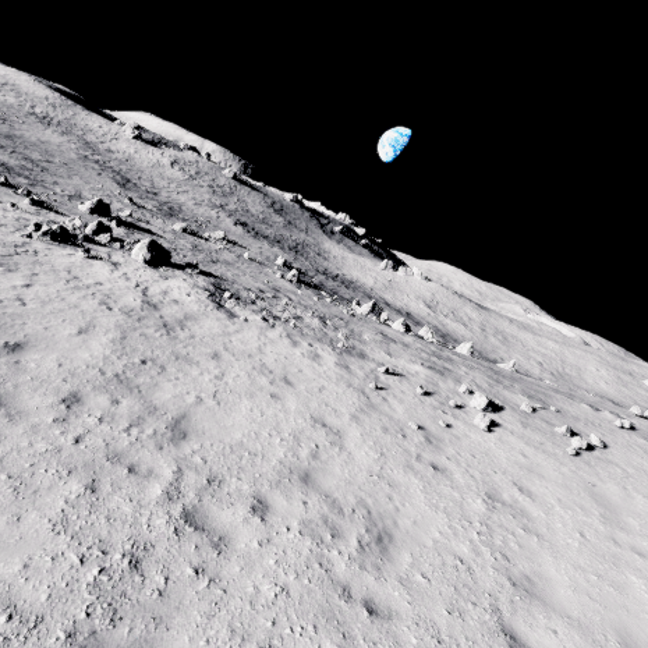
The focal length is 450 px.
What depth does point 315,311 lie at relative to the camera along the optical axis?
2375 centimetres

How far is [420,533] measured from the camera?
7.63 metres

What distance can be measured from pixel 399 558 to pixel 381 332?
56.1 feet

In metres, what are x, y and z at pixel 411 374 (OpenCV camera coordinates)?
(3.20, 1.79, 15.77)

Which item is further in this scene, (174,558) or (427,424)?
(427,424)

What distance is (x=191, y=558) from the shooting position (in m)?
6.15

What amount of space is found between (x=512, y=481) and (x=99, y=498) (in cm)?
815

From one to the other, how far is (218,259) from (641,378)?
249ft

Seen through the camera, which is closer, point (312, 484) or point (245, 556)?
point (245, 556)

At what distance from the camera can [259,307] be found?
19.9m

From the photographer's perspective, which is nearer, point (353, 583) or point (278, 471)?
point (353, 583)

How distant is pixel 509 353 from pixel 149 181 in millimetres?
61409

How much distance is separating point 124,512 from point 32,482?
1.30 meters

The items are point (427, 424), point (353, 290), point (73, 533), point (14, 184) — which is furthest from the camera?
point (353, 290)

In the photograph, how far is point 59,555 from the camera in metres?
5.69

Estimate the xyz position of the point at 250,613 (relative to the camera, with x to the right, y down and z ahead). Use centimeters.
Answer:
(-85, 348, 559)

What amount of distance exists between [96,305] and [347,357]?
7892 millimetres

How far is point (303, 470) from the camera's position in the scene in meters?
8.54

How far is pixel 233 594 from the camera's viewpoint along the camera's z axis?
5786mm

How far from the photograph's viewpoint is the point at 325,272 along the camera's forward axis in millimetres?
67453

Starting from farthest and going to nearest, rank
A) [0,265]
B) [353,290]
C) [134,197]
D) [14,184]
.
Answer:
[353,290] → [134,197] → [14,184] → [0,265]

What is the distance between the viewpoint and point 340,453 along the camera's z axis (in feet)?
30.9

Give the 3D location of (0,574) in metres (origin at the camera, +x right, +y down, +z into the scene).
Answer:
(-3.44, 2.69, 5.29)
